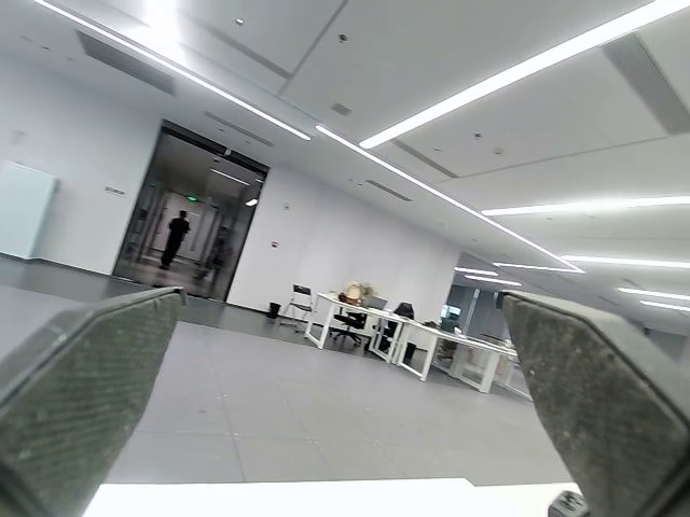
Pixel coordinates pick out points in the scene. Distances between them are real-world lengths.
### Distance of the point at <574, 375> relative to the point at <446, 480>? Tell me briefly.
53.2 cm or so.

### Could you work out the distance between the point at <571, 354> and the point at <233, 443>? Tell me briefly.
roughly 208.9 cm

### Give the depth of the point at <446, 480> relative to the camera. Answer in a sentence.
It's about 49.7 cm away.

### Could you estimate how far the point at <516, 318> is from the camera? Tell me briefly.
8.3 cm.

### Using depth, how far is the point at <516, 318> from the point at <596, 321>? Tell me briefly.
2.2 cm or so.

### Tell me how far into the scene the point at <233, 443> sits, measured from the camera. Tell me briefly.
182.8 cm or so.

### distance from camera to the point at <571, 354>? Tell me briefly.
6.5 cm, roughly.

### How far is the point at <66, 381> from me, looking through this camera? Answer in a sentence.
It's 5.3 cm away.

